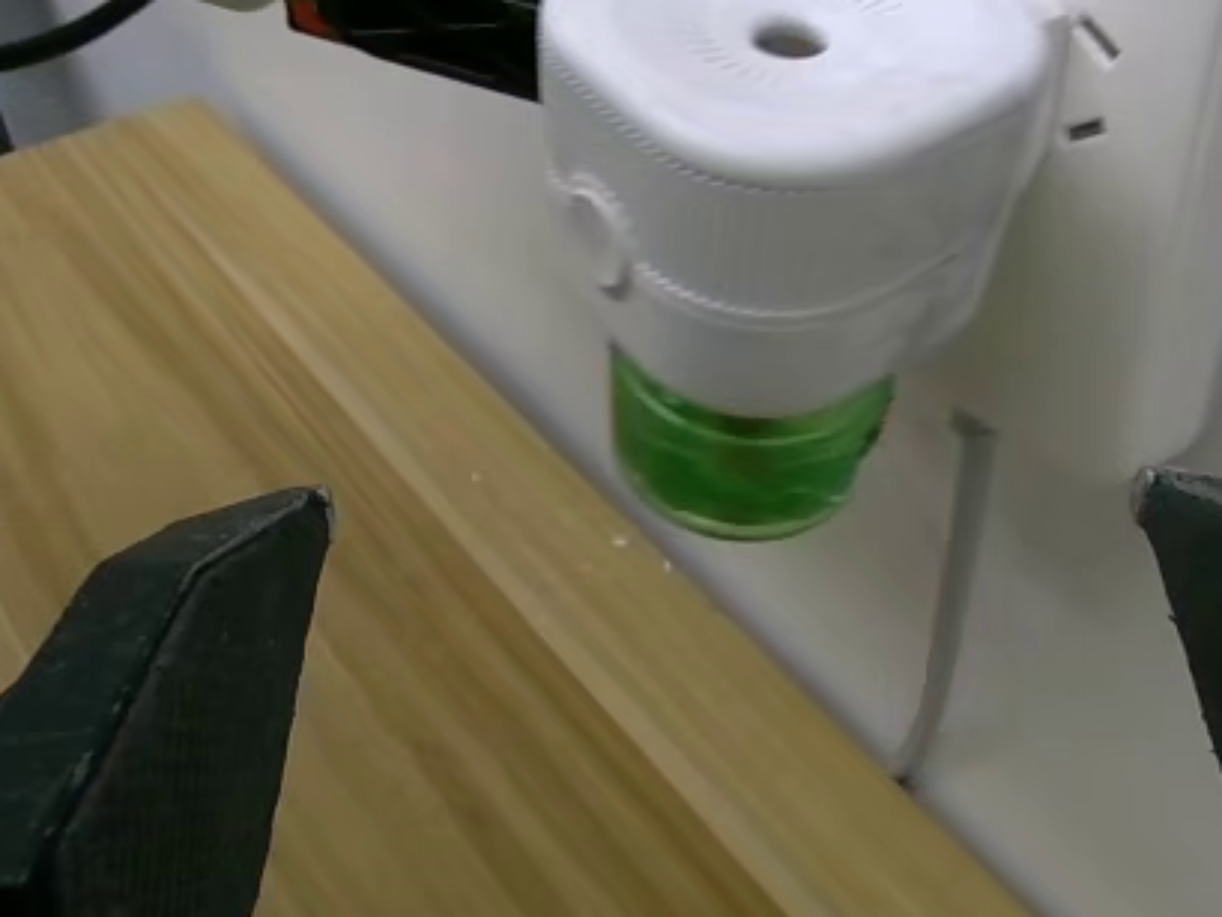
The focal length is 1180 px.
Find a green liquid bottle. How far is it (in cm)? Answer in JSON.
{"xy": [742, 479], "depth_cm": 16.4}
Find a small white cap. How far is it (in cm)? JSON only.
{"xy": [796, 97], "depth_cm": 12.3}
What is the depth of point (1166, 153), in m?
0.149
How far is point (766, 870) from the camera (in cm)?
34.3
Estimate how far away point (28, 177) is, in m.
0.622
